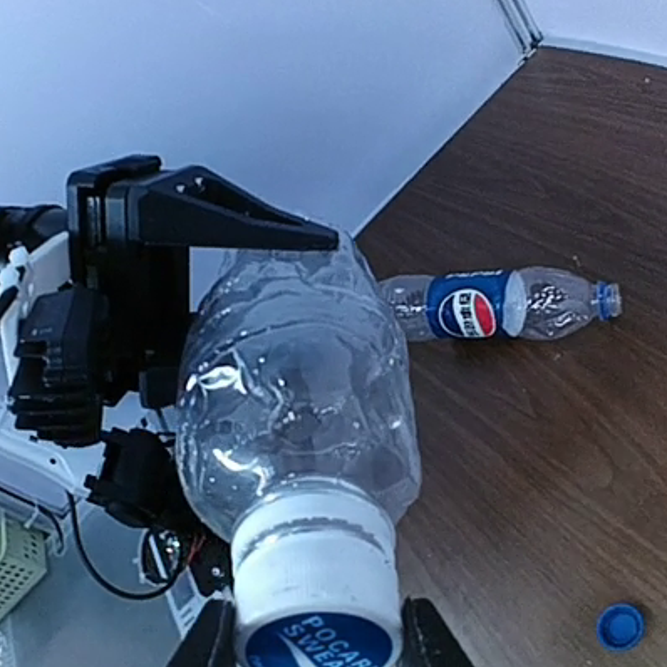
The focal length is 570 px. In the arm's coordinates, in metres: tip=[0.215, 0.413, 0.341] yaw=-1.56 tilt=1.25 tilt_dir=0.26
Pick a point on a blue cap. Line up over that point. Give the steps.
Blue cap: pixel (620, 629)
Where the gripper would land: (319, 629)
Error right in the image ~ 0.009 m
Error up in the image ~ 0.034 m
Image right, in the arm's axes = (cos(yaw), sin(yaw)) = (cos(-1.56), sin(-1.56)) = (0.011, -1.000)
Image up, in the arm's axes = (-sin(yaw), cos(yaw)) = (1.000, 0.011)
Move = error right * image right + error up * image up = 0.009 * (0.011, -1.000) + 0.034 * (1.000, 0.011) = (0.034, -0.009) m
Goal = tip + move = (0.215, 0.413) + (0.034, -0.009) = (0.249, 0.404) m
Distance to move = sqrt(0.034**2 + (-0.009)**2) = 0.035 m
Lined up before the move (within 0.02 m)? 0.035 >= 0.02, so no
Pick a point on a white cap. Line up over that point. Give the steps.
White cap: pixel (314, 550)
Where the gripper would land: (319, 629)
Error right in the image ~ 0.007 m
Error up in the image ~ 0.011 m
Image right, in the arm's axes = (cos(yaw), sin(yaw)) = (cos(-1.56), sin(-1.56)) = (0.011, -1.000)
Image up, in the arm's axes = (-sin(yaw), cos(yaw)) = (1.000, 0.011)
Move = error right * image right + error up * image up = 0.007 * (0.011, -1.000) + 0.011 * (1.000, 0.011) = (0.011, -0.007) m
Goal = tip + move = (0.215, 0.413) + (0.011, -0.007) = (0.226, 0.406) m
Distance to move = sqrt(0.011**2 + (-0.007)**2) = 0.013 m
Lined up before the move (within 0.02 m)? 0.013 < 0.02, so yes
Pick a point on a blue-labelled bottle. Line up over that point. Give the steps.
Blue-labelled bottle: pixel (530, 302)
Where the gripper would land: (319, 629)
Error right in the image ~ 0.018 m
Error up in the image ~ 0.293 m
Image right, in the arm's axes = (cos(yaw), sin(yaw)) = (cos(-1.56), sin(-1.56)) = (0.011, -1.000)
Image up, in the arm's axes = (-sin(yaw), cos(yaw)) = (1.000, 0.011)
Move = error right * image right + error up * image up = 0.018 * (0.011, -1.000) + 0.293 * (1.000, 0.011) = (0.293, -0.015) m
Goal = tip + move = (0.215, 0.413) + (0.293, -0.015) = (0.508, 0.398) m
Distance to move = sqrt(0.293**2 + (-0.015)**2) = 0.293 m
Lined up before the move (within 0.02 m)? 0.293 >= 0.02, so no
